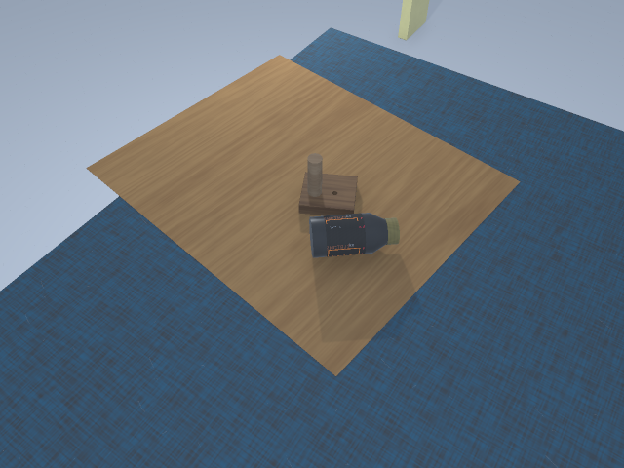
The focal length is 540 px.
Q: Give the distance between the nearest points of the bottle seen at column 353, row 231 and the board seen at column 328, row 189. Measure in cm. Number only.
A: 2.2
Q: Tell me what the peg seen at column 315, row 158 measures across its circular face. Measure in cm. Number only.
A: 1.7
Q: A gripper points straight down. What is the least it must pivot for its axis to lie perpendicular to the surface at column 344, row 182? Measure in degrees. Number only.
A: 0
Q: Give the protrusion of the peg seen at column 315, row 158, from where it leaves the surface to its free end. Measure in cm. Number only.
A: 5.5
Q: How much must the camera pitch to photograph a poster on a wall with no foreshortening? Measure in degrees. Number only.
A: 50
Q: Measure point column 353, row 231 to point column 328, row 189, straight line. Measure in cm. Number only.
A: 9.9
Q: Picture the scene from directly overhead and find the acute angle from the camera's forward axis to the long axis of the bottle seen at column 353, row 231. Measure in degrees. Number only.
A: 84
